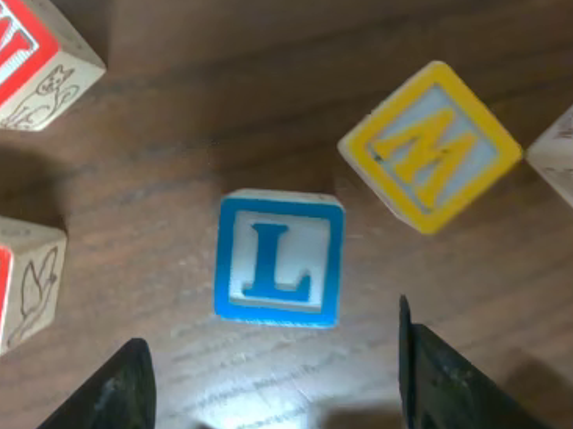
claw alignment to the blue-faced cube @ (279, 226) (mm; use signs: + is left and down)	[-3, -14]
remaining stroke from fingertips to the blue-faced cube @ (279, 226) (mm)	34
